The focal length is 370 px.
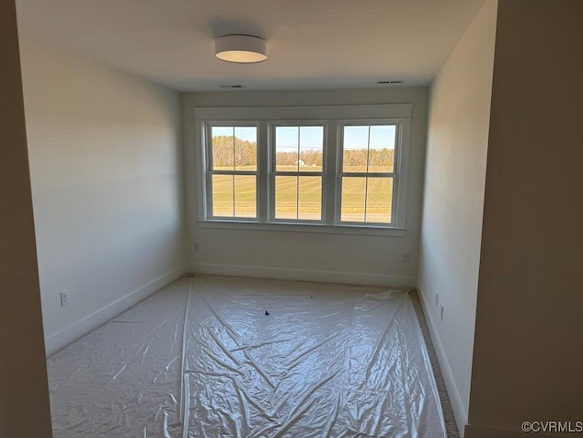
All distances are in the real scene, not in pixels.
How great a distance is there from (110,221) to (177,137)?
60.8 inches

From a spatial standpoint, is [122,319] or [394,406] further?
[122,319]

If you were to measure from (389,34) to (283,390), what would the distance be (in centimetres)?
241

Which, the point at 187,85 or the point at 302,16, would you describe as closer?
the point at 302,16

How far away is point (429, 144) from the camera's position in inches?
150

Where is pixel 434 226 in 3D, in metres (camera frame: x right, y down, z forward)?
(1.28, 0.07, 3.33)

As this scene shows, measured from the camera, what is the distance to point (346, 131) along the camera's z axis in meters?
4.35

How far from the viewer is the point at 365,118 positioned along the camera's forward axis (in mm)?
4230

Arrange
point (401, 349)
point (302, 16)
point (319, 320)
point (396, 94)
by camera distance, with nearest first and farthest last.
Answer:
point (302, 16) < point (401, 349) < point (319, 320) < point (396, 94)

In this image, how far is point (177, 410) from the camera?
7.32 feet

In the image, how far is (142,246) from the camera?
13.1 feet

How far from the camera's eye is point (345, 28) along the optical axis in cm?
229

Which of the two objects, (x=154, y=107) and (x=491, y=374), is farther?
(x=154, y=107)

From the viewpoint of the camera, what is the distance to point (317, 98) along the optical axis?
4.31 m

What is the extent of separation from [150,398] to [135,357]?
58cm

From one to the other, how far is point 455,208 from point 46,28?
9.43 ft

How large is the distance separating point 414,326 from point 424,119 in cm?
223

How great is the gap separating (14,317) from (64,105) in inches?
105

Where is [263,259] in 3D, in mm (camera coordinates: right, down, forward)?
(-357, 510, 4730)

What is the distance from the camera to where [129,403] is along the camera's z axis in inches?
90.7

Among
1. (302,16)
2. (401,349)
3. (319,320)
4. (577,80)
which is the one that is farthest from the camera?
(319,320)

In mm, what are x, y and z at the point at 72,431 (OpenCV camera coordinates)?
(-1219, 1178, 2063)

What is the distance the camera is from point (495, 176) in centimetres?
178
